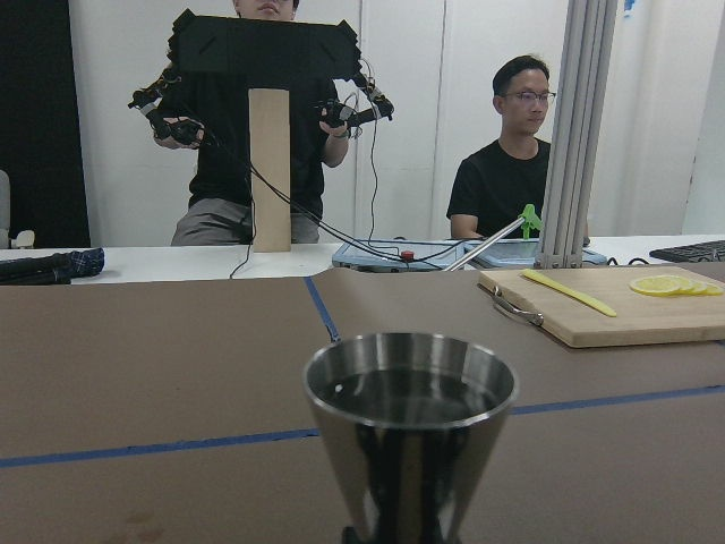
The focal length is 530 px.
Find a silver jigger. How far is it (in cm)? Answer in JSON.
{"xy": [411, 407], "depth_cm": 13.0}
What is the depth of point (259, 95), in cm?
124.3
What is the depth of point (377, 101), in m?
1.357
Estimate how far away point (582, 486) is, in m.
0.325
